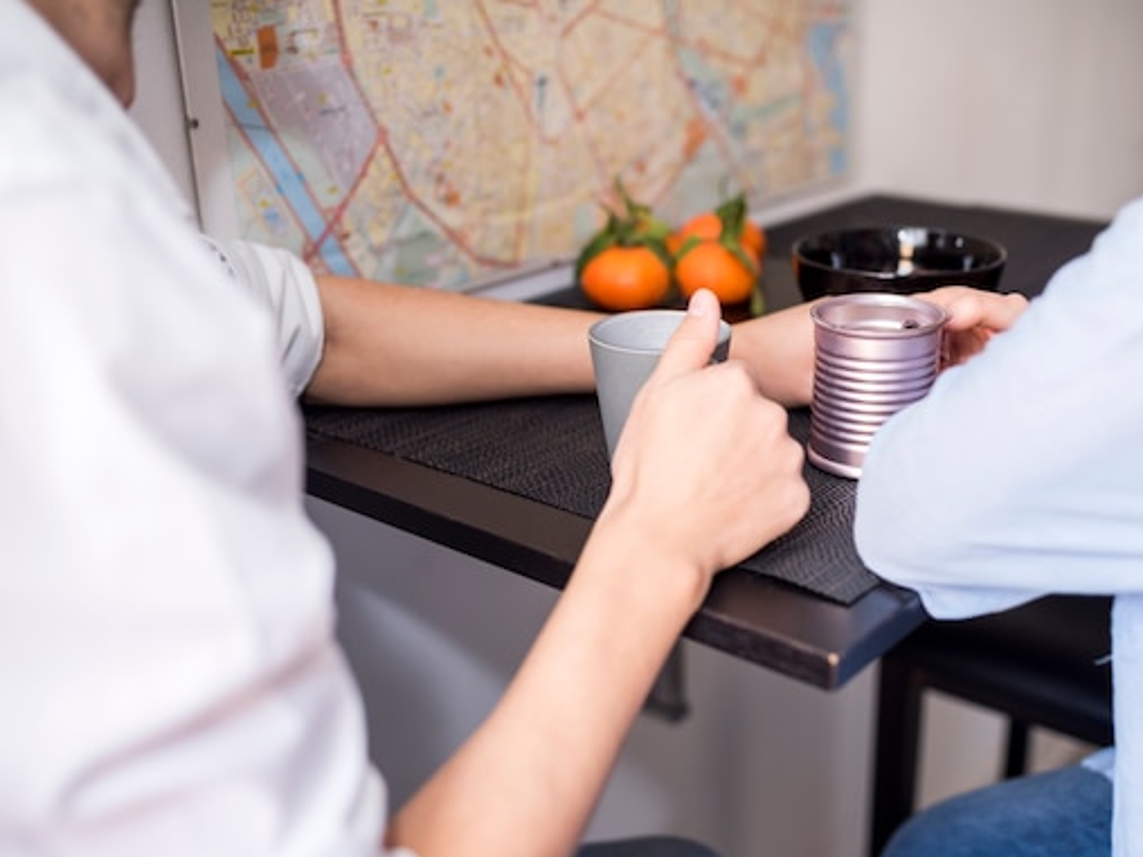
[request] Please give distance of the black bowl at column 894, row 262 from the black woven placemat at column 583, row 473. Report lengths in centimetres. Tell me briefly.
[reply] The distance is about 34 cm.
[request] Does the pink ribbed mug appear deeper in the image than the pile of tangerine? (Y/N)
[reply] N
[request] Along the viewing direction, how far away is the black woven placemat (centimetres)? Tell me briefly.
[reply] Depth: 113 cm.
